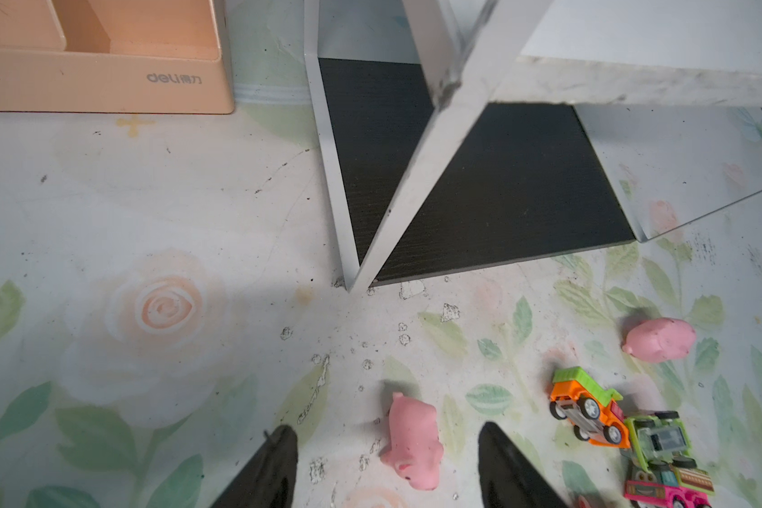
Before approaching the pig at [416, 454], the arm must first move 0.017 metres right and 0.080 metres down.
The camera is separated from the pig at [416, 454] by 0.169 metres.
